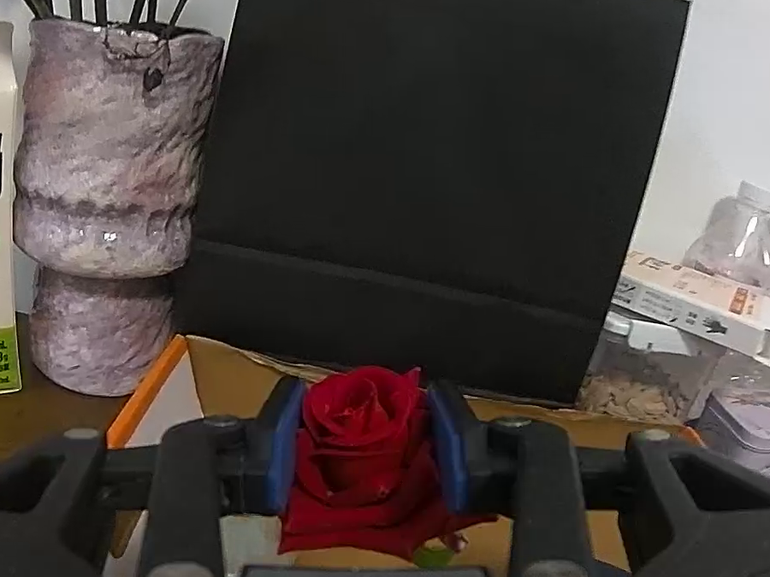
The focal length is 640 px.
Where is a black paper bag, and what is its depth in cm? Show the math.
Position in the image: (436, 123)
Edge pixels: (215, 110), (638, 209)
Apparent size = √((638 − 215)² + (209 − 110)²) = 434 px
Physical size ≈ 25.2 cm
Depth = focal length × physical size / apparent size = 640 × 25.2 / 434 = 37.2 cm
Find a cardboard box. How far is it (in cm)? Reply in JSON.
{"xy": [725, 313], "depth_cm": 36.7}
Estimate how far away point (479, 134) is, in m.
0.352
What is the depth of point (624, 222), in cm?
35.9
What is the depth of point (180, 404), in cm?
34.3
